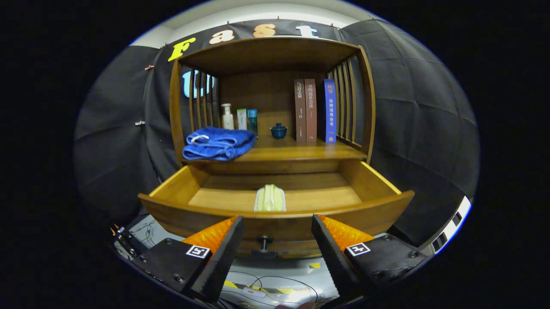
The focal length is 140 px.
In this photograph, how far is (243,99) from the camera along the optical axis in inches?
23.67

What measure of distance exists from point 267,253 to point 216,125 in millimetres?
604

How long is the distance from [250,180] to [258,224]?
309 mm

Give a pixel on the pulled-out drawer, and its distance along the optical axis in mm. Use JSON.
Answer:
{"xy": [172, 206], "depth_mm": 171}

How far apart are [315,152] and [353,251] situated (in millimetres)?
336

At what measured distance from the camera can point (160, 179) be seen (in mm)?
1020

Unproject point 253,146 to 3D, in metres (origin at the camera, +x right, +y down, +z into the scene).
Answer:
(-0.084, -0.053, 0.472)

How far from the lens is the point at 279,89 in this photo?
1.901 ft

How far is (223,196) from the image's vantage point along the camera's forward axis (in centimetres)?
38.2

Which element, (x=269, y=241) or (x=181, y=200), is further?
(x=181, y=200)

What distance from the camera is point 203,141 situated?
0.358 meters

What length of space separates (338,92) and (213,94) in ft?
1.817

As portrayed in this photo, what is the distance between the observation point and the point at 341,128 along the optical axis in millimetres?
487

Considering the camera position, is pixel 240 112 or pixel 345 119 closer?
pixel 345 119

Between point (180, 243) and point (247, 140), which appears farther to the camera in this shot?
point (247, 140)

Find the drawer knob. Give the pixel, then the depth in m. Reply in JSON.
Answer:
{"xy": [264, 245], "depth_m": 0.176}

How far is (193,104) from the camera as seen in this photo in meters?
0.383

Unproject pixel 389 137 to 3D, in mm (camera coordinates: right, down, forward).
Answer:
(692, -164, 654)

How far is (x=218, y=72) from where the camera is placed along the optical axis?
0.458 metres
